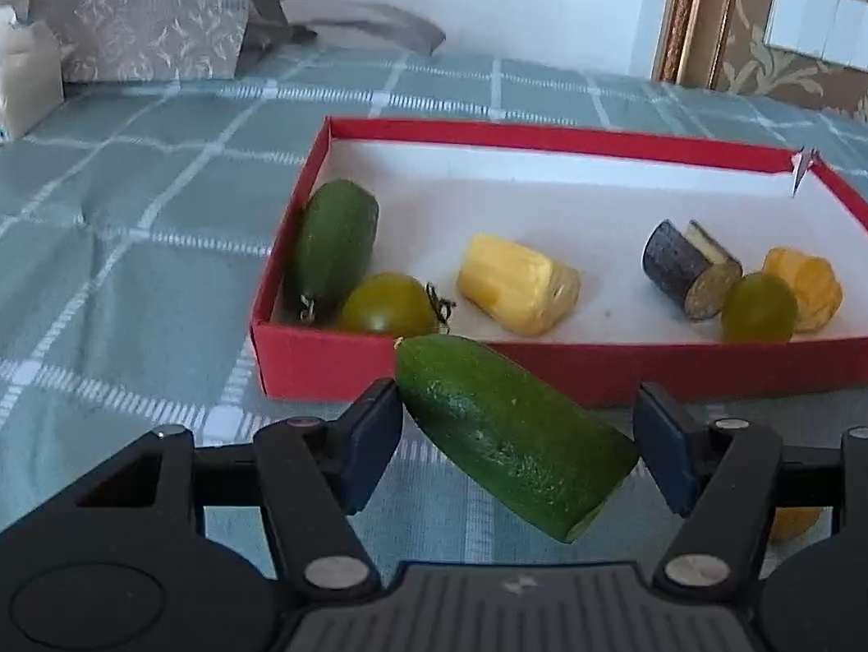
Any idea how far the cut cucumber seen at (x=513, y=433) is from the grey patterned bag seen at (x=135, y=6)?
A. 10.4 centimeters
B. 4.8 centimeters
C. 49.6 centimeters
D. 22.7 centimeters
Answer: C.
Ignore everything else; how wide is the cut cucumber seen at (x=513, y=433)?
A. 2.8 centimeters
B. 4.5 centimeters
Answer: A.
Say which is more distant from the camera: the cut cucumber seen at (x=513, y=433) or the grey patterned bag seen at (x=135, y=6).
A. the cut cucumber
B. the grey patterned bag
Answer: B.
